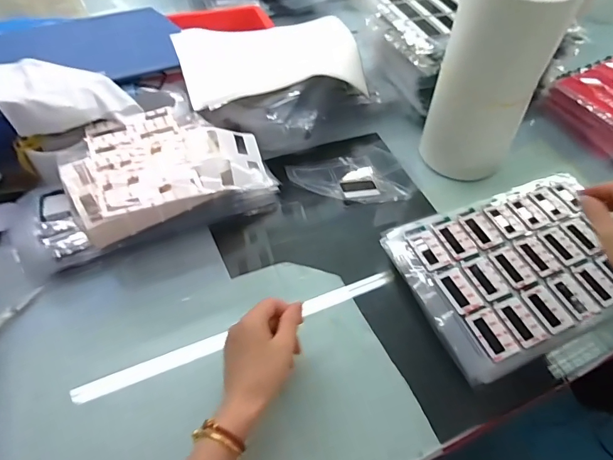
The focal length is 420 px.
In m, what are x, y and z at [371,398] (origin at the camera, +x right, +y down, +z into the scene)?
(0.075, 0.188, 0.470)

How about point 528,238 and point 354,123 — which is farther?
point 354,123

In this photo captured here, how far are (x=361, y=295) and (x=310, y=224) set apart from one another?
158mm

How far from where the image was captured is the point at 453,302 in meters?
0.463

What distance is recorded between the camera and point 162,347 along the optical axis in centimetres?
49.7

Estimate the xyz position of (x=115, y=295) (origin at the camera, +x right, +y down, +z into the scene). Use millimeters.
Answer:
(-227, 78, 527)

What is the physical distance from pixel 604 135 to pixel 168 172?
2.271 feet

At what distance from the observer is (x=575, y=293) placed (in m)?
0.471

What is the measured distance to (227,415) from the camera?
372 millimetres

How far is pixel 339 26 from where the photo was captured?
0.730 metres

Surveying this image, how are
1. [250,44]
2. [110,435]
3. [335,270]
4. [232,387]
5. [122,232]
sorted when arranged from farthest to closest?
[250,44], [335,270], [122,232], [110,435], [232,387]

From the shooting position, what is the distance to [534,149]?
2.505 feet

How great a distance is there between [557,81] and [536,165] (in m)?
0.155

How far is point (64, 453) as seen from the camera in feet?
1.374

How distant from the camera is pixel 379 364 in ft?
1.575

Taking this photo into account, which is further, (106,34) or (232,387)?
(106,34)

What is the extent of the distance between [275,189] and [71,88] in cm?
28.9

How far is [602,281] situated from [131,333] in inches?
22.03

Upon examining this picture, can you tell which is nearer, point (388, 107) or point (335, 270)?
point (335, 270)

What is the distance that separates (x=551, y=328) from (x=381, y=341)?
189mm

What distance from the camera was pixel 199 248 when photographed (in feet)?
1.868

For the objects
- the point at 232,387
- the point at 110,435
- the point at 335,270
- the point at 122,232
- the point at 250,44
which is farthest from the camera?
the point at 250,44

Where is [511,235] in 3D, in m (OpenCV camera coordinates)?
(0.265, 0.007, 0.520)
